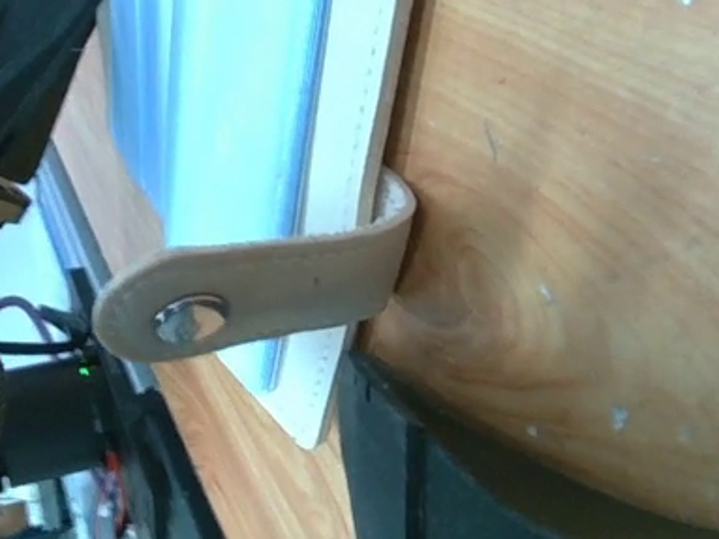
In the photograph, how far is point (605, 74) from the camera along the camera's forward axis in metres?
0.089

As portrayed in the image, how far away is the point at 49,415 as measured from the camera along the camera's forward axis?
0.387 m

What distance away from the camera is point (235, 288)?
110mm

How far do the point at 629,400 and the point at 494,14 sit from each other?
0.156 feet

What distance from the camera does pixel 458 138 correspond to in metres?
0.112

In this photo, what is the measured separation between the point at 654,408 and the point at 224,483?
19.4 centimetres

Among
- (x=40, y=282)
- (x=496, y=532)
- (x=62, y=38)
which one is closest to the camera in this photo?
(x=496, y=532)

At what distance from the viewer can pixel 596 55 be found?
0.292 ft

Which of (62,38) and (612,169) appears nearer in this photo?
(612,169)

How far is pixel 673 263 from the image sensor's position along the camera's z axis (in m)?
0.085

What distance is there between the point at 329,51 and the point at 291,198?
27 millimetres

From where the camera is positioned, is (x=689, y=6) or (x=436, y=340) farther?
(x=436, y=340)

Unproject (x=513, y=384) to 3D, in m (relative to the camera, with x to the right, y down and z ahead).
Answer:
(0.020, 0.015, 0.112)

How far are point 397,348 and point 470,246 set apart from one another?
0.099ft

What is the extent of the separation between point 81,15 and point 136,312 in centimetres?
16.1

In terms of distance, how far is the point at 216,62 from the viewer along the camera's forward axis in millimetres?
157

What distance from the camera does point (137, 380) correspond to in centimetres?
37.5

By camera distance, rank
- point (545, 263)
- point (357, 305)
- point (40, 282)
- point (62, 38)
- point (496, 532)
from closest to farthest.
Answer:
point (496, 532) → point (545, 263) → point (357, 305) → point (62, 38) → point (40, 282)

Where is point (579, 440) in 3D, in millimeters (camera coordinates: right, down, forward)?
(25, 20, 103)

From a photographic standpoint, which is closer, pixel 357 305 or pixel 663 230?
pixel 663 230

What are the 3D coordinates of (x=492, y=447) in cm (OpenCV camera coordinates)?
(1.5, 2.2, 10.2)

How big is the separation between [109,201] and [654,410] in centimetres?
30.7

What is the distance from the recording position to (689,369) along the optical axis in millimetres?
86
